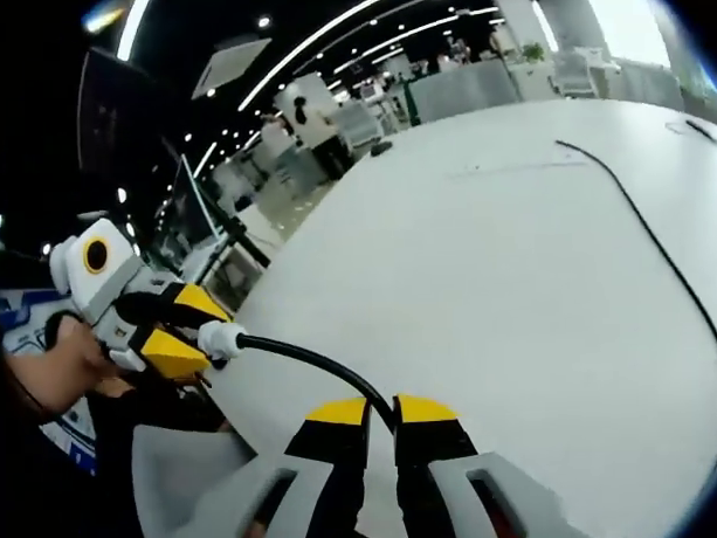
* **depth reading for pixel [294, 89]:** 424cm.
* **farther item, pixel [452, 94] vs pixel [295, 294]:** Pixel [452, 94].
* **pixel [524, 245] depth (from camera):** 25cm.
* **proximity winner pixel [318, 423] vs pixel [166, 222]:** Pixel [318, 423].
* **pixel [181, 198] distance from viewpoint:** 59cm.
* **Euclidean distance pixel [452, 94] to pixel [295, 294]:** 101cm.
